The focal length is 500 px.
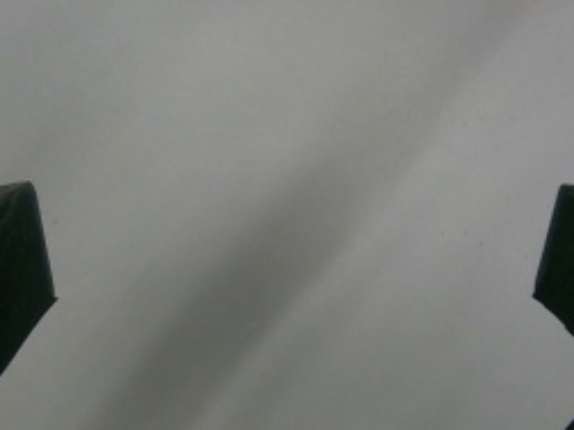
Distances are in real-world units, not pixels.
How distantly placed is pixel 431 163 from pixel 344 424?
90 millimetres

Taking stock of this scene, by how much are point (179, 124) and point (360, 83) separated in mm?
55

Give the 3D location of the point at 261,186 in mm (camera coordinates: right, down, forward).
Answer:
(-8, -8, 150)

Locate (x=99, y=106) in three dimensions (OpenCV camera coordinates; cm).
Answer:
(-5.3, -3.1, 14.0)

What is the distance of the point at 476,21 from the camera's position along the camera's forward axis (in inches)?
6.01

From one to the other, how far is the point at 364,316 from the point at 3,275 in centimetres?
11.2

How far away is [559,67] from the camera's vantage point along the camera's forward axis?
0.519 ft

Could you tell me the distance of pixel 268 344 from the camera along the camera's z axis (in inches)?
6.16

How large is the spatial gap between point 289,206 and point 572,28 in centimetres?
10.4

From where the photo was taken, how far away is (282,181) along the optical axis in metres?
0.15

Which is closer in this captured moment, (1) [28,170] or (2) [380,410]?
(1) [28,170]

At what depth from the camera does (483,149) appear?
0.519 feet

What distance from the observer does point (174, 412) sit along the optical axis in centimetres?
15.5

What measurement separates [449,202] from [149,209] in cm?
9.3

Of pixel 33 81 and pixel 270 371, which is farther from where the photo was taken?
pixel 270 371

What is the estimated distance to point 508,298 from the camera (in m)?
0.17

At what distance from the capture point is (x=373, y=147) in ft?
0.50

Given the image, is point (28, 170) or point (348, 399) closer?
point (28, 170)

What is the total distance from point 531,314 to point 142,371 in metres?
0.13

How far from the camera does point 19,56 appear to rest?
0.444ft

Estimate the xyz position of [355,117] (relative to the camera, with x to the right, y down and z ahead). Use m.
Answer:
(0.020, -0.029, 0.151)
